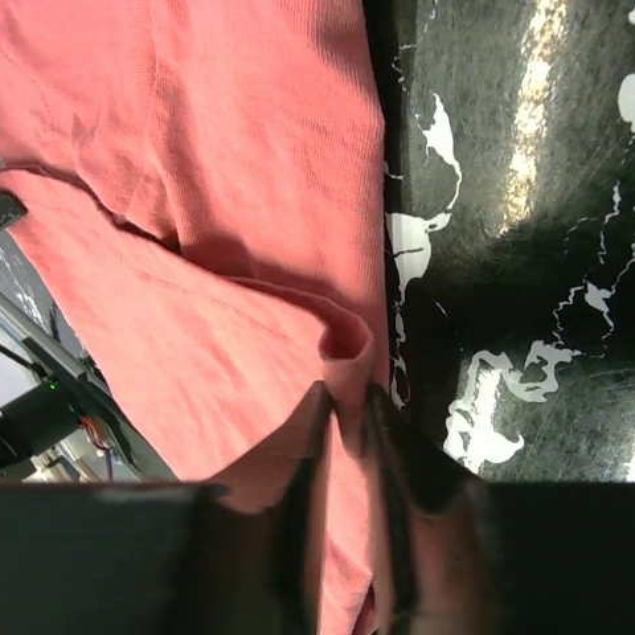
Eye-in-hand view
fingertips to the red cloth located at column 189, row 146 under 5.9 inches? yes
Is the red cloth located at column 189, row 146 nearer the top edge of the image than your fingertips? yes
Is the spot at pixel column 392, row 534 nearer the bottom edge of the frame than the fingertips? yes
